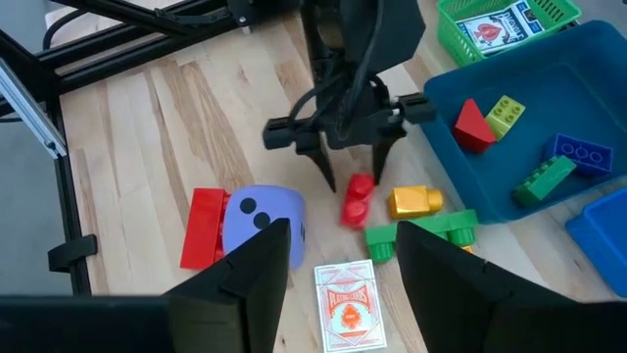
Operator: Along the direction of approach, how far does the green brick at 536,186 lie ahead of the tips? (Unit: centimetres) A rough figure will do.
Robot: I'd say 24 centimetres.
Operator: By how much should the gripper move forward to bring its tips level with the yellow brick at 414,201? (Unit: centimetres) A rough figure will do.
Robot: About 24 centimetres along the axis.
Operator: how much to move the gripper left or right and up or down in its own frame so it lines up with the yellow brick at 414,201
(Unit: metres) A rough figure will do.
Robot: Move the gripper 0.11 metres to the right and 0.10 metres down.
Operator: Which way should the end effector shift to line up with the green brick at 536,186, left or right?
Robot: The green brick at 536,186? right.
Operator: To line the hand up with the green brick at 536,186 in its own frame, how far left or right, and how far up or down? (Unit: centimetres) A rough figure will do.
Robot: To line the gripper up with the green brick at 536,186 in its own frame, it should move 24 centimetres to the right and 8 centimetres down.
